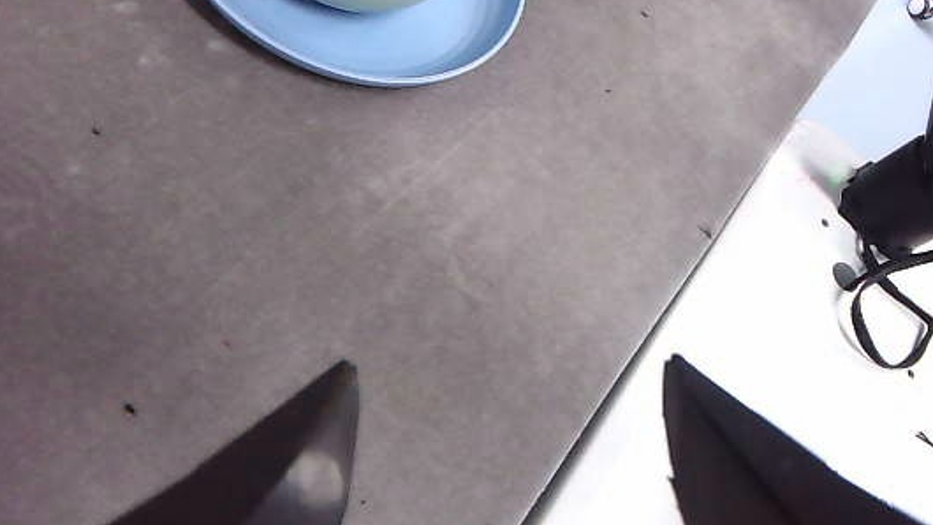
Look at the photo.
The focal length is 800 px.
**Question:** How far are the pincers' tips from the blue plate located at (435,39)?
**Answer:** 352 mm

